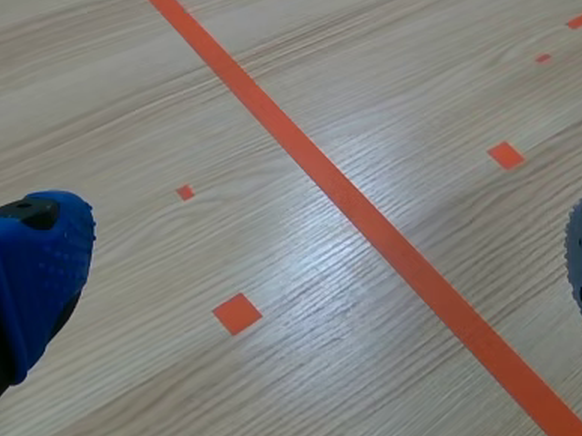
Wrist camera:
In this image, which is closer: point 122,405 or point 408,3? Point 122,405
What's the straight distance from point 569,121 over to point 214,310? Around 29.3cm
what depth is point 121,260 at Around 34.1cm
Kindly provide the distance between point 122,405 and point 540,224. Around 26.7cm
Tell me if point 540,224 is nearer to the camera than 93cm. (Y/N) Y
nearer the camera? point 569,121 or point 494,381 Point 494,381
